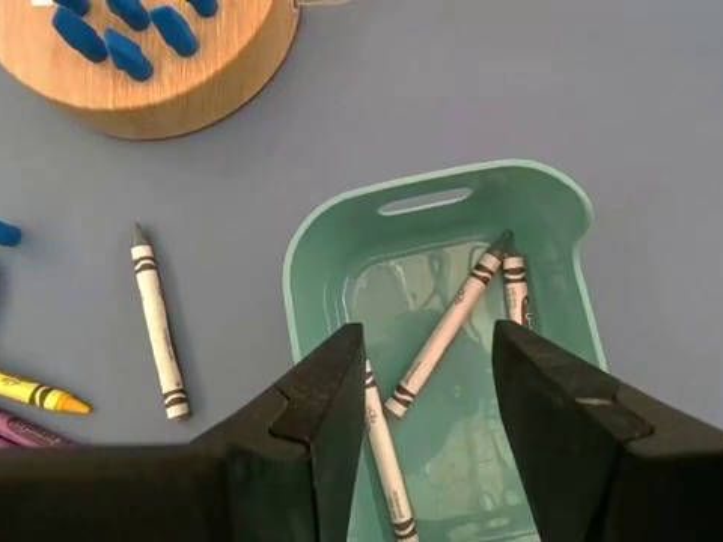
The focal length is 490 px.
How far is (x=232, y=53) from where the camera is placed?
0.676ft

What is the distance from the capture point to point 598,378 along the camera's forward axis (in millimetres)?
78

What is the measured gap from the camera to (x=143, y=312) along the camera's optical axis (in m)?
0.23

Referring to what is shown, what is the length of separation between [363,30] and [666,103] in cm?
14.5

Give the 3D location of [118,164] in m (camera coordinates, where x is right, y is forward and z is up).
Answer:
(-0.115, 0.239, 0.050)

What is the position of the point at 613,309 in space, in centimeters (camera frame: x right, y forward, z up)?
(10.9, 20.9, -1.7)

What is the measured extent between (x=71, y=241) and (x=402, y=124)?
16.4cm

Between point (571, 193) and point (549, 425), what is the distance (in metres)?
0.11

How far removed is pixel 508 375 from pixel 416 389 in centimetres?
11.1

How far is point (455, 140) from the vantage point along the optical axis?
226 mm

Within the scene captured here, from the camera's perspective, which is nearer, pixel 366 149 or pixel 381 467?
pixel 381 467

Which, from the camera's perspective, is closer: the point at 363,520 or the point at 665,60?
the point at 363,520

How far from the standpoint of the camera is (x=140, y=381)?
223 mm

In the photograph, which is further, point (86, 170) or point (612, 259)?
point (86, 170)

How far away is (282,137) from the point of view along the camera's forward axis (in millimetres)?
234

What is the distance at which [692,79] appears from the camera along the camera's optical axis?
0.722ft

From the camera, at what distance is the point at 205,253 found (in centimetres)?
22.9

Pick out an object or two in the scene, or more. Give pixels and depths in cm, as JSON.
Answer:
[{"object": "teal tray", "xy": [562, 226], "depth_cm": 17.9}]
